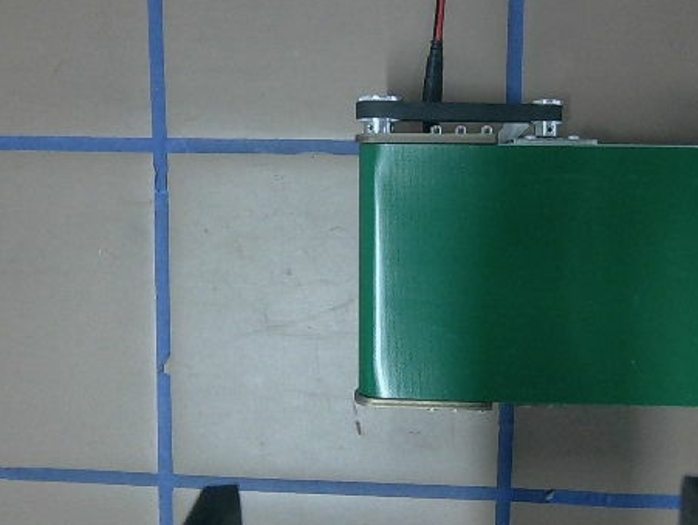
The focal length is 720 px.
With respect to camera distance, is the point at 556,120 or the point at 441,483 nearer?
the point at 556,120

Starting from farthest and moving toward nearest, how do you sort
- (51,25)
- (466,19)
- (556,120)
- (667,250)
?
(51,25) → (466,19) → (556,120) → (667,250)

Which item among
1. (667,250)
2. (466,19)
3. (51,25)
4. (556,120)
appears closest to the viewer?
(667,250)

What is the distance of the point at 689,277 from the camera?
0.393 metres

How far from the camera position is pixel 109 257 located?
512 mm

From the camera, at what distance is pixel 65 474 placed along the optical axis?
0.538 metres

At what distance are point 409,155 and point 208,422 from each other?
0.810 feet

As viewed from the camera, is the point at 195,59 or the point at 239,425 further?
the point at 239,425

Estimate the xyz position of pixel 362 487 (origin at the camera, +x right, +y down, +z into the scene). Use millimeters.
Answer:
(10, 158, 511)

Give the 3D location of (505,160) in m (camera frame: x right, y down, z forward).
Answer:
(0.088, -0.057, 0.397)

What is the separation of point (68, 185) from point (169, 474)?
216 millimetres

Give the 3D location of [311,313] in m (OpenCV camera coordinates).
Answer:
(-0.025, 0.035, 0.499)

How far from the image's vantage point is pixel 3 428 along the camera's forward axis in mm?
539

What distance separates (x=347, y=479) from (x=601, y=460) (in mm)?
176

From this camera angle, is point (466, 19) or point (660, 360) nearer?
point (660, 360)

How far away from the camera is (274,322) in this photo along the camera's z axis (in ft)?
1.651

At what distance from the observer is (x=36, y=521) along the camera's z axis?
0.546 m

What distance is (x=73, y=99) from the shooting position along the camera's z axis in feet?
1.637

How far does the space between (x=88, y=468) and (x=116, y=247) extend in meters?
0.163

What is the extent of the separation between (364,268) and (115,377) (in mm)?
217

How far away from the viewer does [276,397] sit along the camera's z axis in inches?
20.09

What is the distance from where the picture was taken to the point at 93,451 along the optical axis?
533mm

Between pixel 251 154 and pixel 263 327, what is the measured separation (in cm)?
12.0
